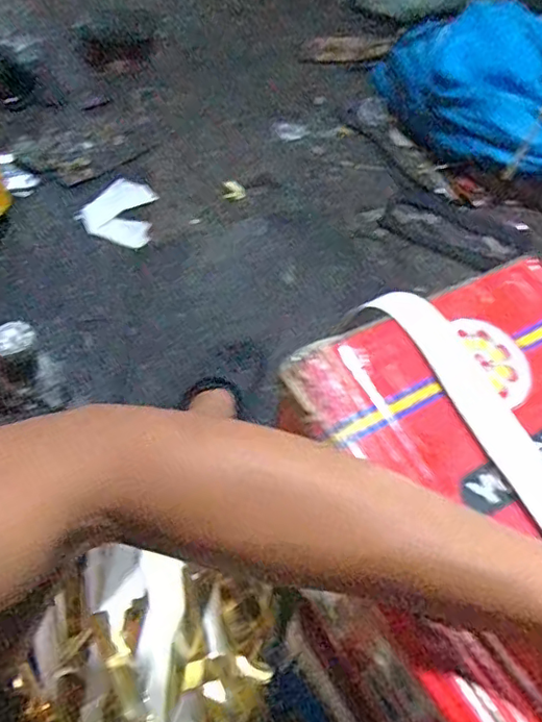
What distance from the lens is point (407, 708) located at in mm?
629

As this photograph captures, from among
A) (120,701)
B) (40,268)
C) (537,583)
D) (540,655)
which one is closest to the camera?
(537,583)

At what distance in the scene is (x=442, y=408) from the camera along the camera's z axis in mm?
379

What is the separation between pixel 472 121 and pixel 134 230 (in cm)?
70.7

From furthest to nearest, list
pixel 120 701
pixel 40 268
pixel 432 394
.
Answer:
1. pixel 40 268
2. pixel 120 701
3. pixel 432 394

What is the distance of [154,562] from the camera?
695 millimetres

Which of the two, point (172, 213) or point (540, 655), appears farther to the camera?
point (172, 213)

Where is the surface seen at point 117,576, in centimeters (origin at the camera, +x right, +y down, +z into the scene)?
(-17.9, 24.8, 68.0)

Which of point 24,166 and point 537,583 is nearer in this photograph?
point 537,583

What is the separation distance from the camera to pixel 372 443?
1.167 feet

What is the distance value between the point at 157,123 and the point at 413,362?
3.370ft

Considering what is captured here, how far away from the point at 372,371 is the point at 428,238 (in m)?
0.886

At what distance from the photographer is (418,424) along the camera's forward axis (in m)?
0.371

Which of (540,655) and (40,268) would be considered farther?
(40,268)

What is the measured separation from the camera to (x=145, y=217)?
3.525 ft

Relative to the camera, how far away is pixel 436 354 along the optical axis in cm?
39.3

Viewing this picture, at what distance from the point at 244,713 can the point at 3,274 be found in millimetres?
707

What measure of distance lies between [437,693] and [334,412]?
0.151m

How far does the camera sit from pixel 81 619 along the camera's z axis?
648 millimetres

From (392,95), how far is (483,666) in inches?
50.81

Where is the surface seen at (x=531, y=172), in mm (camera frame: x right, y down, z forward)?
(502, -367, 1143)

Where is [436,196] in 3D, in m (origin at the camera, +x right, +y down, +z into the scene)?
(0.354, -0.356, 1.258)

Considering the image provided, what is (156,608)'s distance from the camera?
0.670 metres
